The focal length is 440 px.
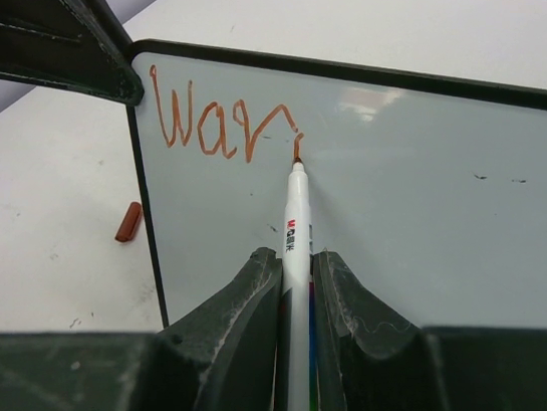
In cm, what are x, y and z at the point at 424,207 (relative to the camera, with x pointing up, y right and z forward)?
(-0.1, 5.9, 16.7)

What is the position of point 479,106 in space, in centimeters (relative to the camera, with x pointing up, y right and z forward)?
(3.4, 7.0, 14.3)

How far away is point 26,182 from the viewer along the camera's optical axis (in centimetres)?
50.9

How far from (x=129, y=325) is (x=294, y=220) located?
0.26m

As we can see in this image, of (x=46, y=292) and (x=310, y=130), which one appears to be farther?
(x=46, y=292)

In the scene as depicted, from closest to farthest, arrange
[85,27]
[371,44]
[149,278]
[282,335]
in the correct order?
[282,335]
[85,27]
[149,278]
[371,44]

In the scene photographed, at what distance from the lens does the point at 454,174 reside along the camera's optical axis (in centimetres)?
15.6

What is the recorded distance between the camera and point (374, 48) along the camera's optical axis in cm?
51.6

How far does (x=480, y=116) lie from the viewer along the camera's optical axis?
0.14 meters

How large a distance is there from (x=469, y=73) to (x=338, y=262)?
41.2 centimetres

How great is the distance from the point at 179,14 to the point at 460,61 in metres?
0.43

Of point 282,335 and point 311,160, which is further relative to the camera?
point 311,160

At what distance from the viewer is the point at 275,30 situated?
588mm

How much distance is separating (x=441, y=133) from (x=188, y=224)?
0.494 feet

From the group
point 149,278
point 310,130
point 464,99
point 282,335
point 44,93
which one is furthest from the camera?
point 44,93

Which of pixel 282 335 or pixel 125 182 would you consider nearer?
pixel 282 335

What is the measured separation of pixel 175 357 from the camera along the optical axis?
0.126ft

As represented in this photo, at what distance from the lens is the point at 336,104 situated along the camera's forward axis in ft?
0.56

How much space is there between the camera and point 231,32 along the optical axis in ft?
2.00

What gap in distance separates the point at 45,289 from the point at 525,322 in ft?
1.28

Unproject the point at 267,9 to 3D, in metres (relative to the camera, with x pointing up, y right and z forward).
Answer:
(0.282, -0.008, 0.629)

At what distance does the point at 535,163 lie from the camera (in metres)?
0.14

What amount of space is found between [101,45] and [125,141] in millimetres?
317
